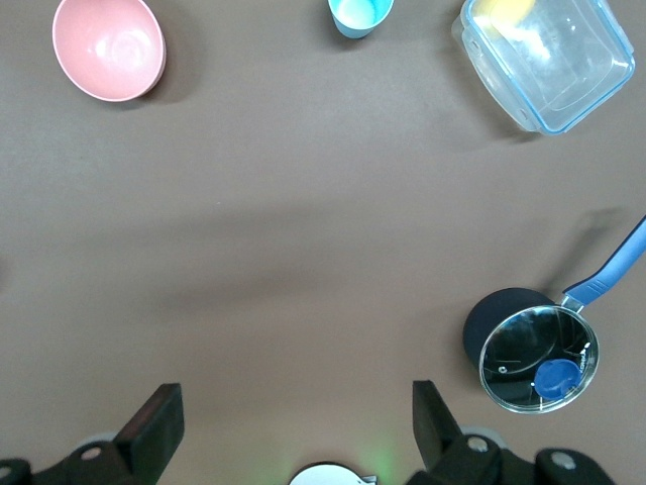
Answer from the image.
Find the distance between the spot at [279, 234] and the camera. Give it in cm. roughly 59.1 cm
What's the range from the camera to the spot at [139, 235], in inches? roughly 23.3 in
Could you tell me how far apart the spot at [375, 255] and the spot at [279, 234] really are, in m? roughly 0.151 m
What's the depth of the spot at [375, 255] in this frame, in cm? roughly 59.9 cm
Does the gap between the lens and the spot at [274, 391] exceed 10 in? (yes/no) yes
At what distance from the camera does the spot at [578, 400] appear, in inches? roughly 26.0 in
